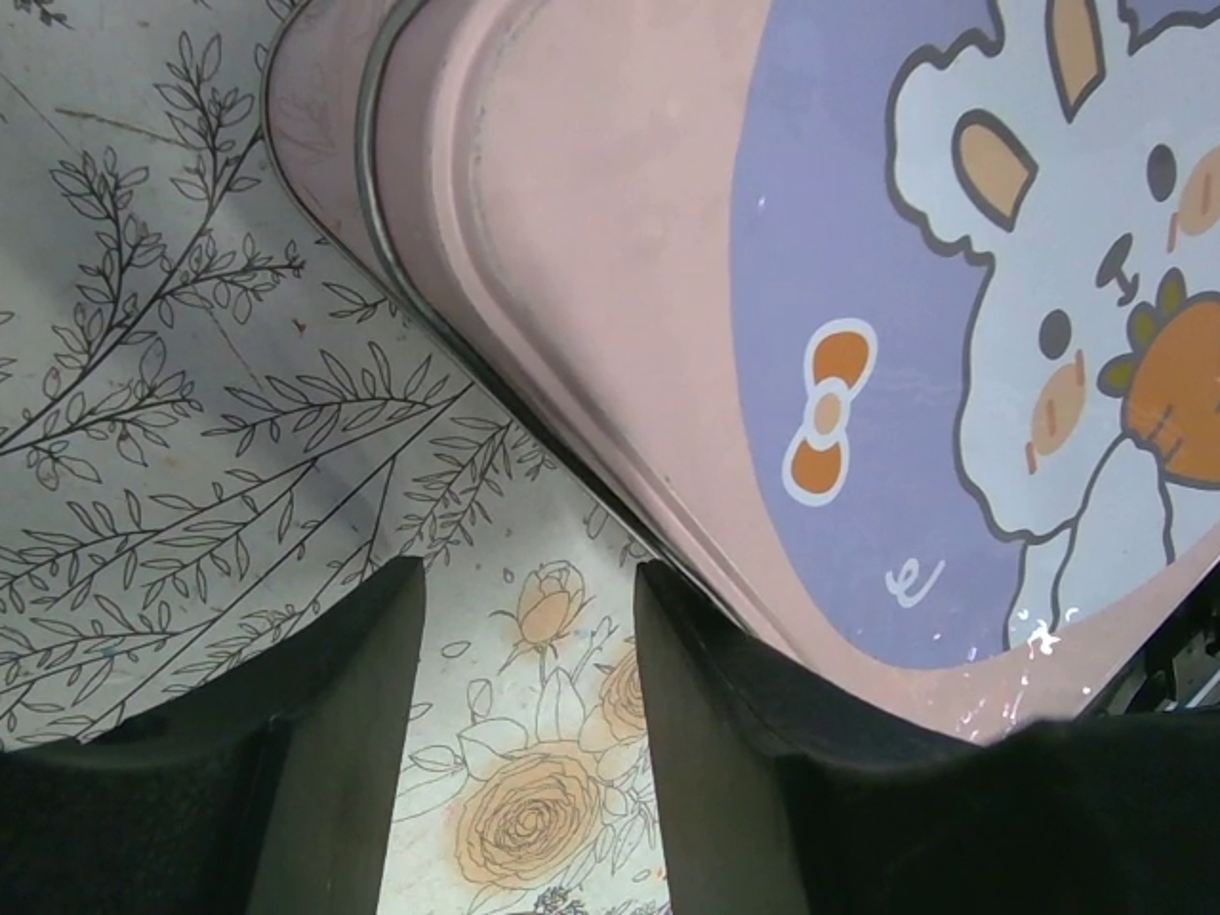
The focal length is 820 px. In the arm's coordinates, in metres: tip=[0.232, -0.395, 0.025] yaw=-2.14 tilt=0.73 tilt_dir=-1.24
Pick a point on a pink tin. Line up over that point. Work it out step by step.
Pink tin: at (877, 265)
Where the gripper would land: (492, 539)
Gap right in the picture ≈ 0.028 m
Gap up in the picture ≈ 0.056 m
Picture right, in the arm's axes = (cos(yaw), sin(yaw)) = (cos(-2.14), sin(-2.14)) = (-0.539, -0.842)
Picture up, in the arm's axes = (-sin(yaw), cos(yaw)) = (0.842, -0.539)
Move = gap right * picture right + gap up * picture up = 0.028 * (-0.539, -0.842) + 0.056 * (0.842, -0.539) = (0.032, -0.054) m
Goal = tip + move = (0.232, -0.395) + (0.032, -0.054) = (0.264, -0.449) m
Length of the move = sqrt(0.032^2 + (-0.054)^2) = 0.063 m
Lined up before moving (within 0.02 m)? 0.063 >= 0.02, so no
